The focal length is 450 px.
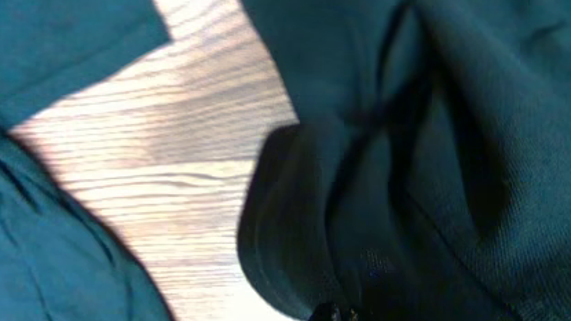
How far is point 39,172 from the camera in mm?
315

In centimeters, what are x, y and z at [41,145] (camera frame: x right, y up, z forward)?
(-16.0, 1.0, 31.9)

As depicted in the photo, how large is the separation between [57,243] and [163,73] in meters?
0.146

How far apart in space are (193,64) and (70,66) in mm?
75

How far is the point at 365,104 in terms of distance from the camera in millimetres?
256

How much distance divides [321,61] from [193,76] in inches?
3.21

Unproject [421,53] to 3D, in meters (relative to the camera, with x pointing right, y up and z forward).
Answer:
(0.076, 0.060, 0.241)

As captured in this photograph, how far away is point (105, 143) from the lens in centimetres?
31.2

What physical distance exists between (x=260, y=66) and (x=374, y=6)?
7.8 centimetres

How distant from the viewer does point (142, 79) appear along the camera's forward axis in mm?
293

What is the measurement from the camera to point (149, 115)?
0.300 m

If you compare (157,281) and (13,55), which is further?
(157,281)

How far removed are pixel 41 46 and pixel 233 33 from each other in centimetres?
11.7

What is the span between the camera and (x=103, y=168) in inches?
12.52

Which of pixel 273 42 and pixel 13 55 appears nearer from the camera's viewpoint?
pixel 273 42

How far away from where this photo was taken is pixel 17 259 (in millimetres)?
344

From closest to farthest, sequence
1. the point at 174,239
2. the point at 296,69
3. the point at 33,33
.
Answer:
the point at 296,69
the point at 33,33
the point at 174,239

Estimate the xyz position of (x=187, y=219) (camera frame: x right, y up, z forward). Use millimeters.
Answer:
(-67, -41, 322)

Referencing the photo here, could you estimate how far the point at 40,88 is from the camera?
30.1 cm

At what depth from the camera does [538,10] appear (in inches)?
8.48

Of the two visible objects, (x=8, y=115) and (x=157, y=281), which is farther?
(x=157, y=281)

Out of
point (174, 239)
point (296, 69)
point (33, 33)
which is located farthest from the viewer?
point (174, 239)

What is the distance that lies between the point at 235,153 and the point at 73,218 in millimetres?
121
